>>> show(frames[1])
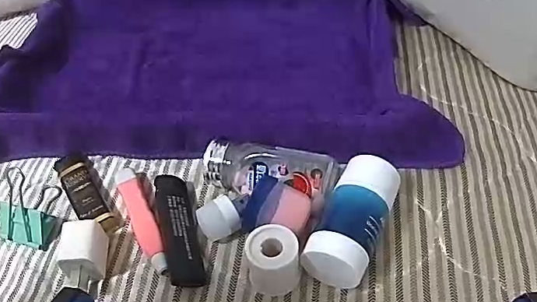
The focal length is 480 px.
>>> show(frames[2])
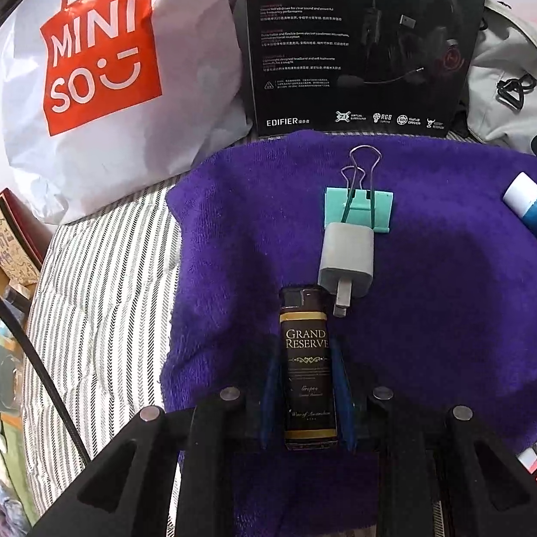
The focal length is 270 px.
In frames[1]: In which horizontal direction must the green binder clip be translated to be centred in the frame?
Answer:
right
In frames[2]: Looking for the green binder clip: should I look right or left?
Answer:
right
